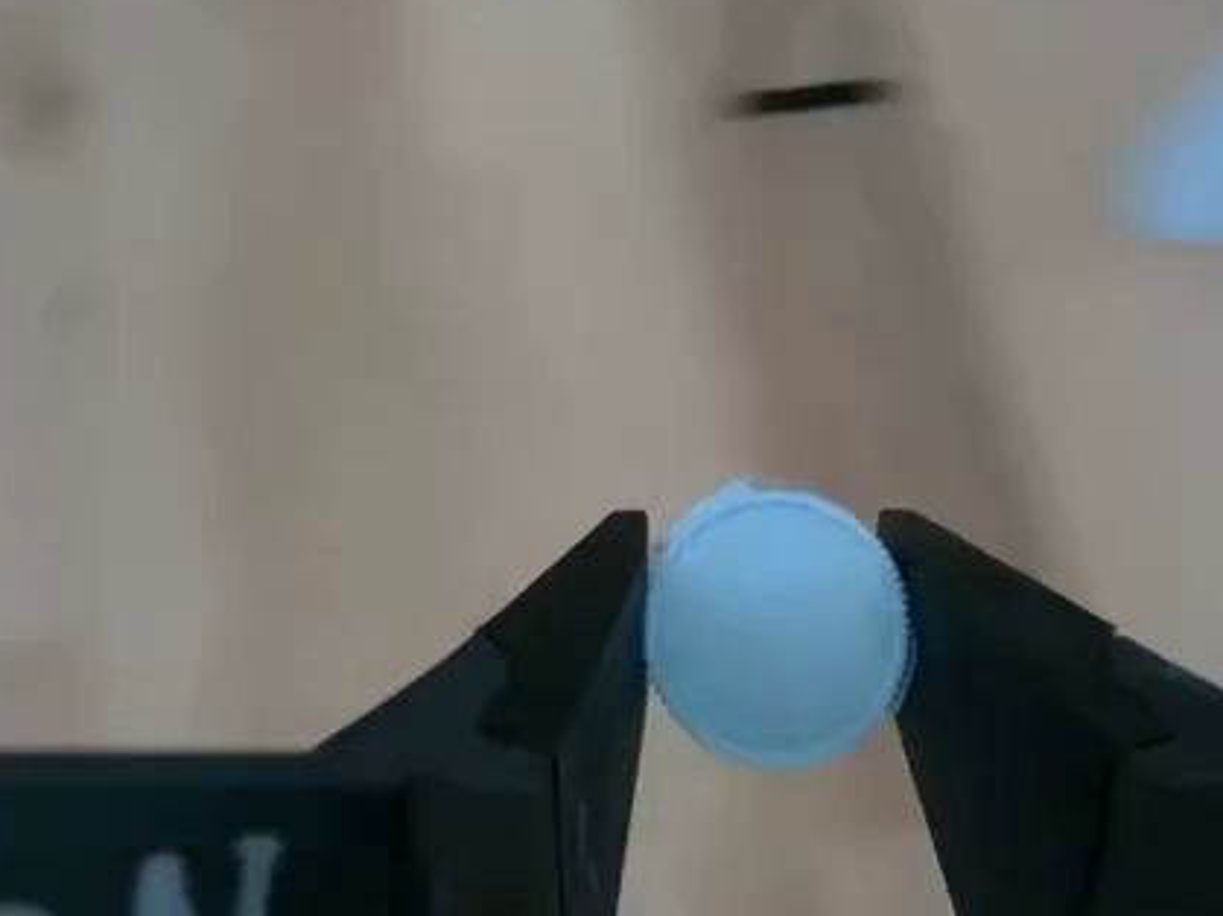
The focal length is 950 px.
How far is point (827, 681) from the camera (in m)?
0.089
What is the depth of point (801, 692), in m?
0.088
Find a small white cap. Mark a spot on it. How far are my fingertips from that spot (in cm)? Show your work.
Where the fingertips would meet: pixel (761, 544), depth ≈ 10.9 cm
Small white cap: pixel (780, 649), depth ≈ 8.9 cm
Forward = object depth − fingertip depth = 8.9 − 10.9 = -2.0 cm
Right of the fingertips ≈ 0.0 cm
Down from the fingertips ≈ 0.6 cm
Straight-line distance = √(forward² + right² + down²) = √((-2.0)² + 0.0² + 0.6²) = 2.1 cm
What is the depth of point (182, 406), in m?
0.355
